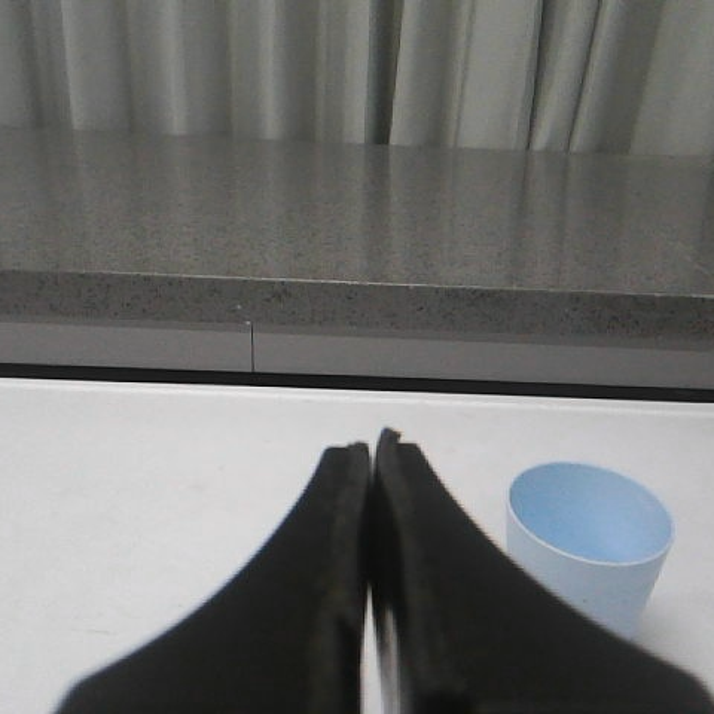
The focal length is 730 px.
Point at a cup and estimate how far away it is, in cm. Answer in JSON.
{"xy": [588, 531], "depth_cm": 38.5}
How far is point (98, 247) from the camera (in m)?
0.63
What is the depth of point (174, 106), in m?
1.13
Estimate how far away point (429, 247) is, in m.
0.66
